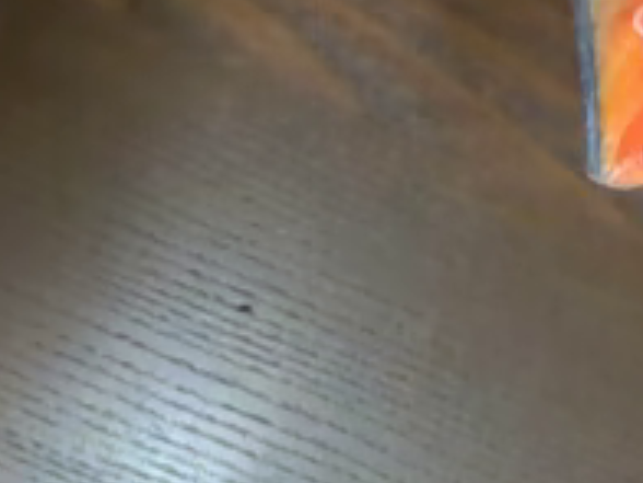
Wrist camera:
1. Let me know the depth of point (290,185). Report lengths in cm. Answer in JSON.
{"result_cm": 26.2}
2. Let me know the depth of point (582,96). Report lengths in cm. Answer in JSON.
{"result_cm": 25.1}
3. Let me know the depth of point (296,294). Report lengths in cm. Answer in JSON.
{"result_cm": 26.6}
